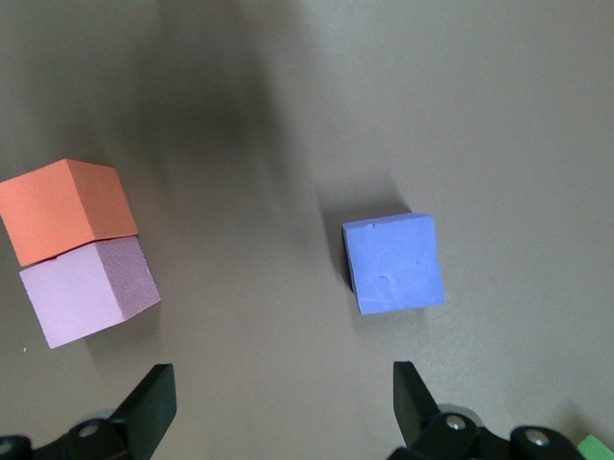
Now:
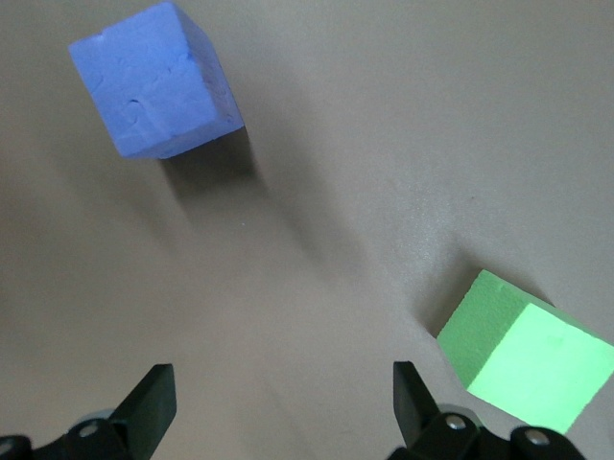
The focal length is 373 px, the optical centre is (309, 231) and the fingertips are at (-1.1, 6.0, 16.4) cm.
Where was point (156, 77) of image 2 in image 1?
[406, 264]
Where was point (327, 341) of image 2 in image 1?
out of view
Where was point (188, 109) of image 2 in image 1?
[423, 292]
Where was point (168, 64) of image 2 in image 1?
[417, 258]
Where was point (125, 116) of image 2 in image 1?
[373, 286]
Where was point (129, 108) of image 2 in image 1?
[377, 281]
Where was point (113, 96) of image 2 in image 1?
[368, 270]
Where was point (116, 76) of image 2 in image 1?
[375, 256]
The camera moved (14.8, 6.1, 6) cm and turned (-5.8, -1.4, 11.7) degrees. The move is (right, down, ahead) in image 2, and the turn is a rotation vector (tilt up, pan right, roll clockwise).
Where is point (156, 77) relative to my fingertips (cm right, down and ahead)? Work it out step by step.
Same point in image 1: (406, 264)
Lens distortion: small
Without the rotation = (406, 264) rotated by (5.8, 1.4, -11.7) degrees = (416, 205)
Disparity in x = 416 − 156 = 260 px
Pixels from centre = 416 − 309 = 107 px
Depth = (focal length × move right − pixels from centre × move ahead) ÷ disparity = (373 × 14.8 − 107 × 6) ÷ 260 = (5520.4 − 642) ÷ 260 = 4878.4 ÷ 260 = 18.8 cm
Right of the camera ≈ -7.8 cm
Down from the camera ≈ -7.9 cm
From the fingertips = (right, down, depth) − fingertips = (-7.8, -7.9, 18.8) − (-1.1, 6.0, 16.4) = (-6.7, -13.9, 2.4) cm
Would closing now pinch that exact spot? no
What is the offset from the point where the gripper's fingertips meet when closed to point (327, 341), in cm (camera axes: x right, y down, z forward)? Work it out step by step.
Same point in image 1: out of view, so can't triangulate
Estimated depth ≈ 26.5 cm
Right of the camera = (x − centre x) × depth ÷ focal length = (327 − 309) × 26.5 ÷ 373 = 1.3 cm
Down from the camera = (y − centre y) × depth ÷ focal length = (341 − 231) × 26.5 ÷ 373 = 7.8 cm
From the fingertips = (right, down, depth) − fingertips = (1.3, 7.8, 26.5) − (-1.1, 6.0, 16.4) = (2.4, 1.8, 10.1) cm
Would closing now pinch that exact spot? no
